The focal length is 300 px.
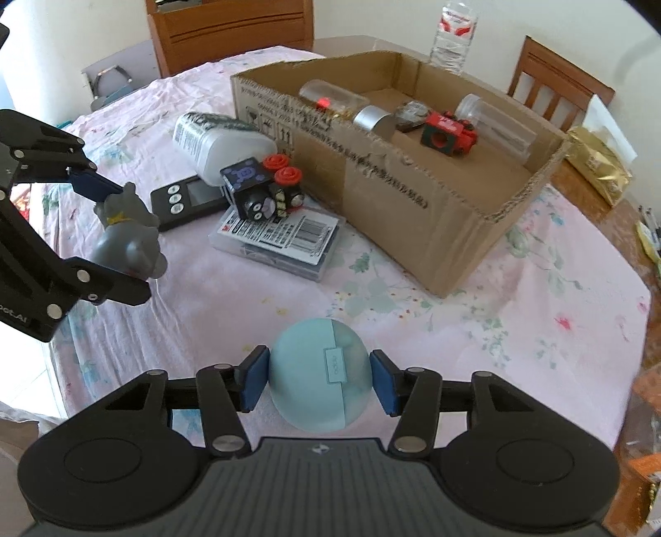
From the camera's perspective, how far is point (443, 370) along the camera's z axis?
0.170 metres

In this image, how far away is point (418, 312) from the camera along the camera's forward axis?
190 mm

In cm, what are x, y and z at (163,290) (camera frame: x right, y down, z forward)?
(-10.6, 0.4, 19.1)

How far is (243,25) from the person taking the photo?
490 mm

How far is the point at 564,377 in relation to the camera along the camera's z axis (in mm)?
165

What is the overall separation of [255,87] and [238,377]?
0.215m

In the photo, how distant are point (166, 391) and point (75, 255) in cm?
21.4

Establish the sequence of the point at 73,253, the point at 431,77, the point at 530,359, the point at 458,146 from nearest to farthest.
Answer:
1. the point at 530,359
2. the point at 73,253
3. the point at 458,146
4. the point at 431,77

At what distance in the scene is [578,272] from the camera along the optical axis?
0.715ft

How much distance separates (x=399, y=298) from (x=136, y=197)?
18.6 cm

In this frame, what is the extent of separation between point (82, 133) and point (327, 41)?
1.778 feet

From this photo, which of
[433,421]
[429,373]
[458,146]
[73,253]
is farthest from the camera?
[458,146]

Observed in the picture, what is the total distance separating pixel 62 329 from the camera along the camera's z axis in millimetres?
168

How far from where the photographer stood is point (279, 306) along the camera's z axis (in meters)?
0.190

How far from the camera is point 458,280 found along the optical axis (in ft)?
0.559

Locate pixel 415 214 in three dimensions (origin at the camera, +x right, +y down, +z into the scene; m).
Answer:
(0.054, -0.039, 0.164)

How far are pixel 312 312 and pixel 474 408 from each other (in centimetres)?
12.7

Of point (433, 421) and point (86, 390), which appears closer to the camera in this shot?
point (433, 421)

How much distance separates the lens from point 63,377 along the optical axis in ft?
0.490

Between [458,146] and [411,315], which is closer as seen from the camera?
[411,315]

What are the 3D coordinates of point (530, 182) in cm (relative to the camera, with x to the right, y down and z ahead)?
(13.5, -6.5, 15.6)

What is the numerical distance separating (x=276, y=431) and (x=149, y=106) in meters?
0.437

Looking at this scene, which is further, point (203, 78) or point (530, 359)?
point (203, 78)
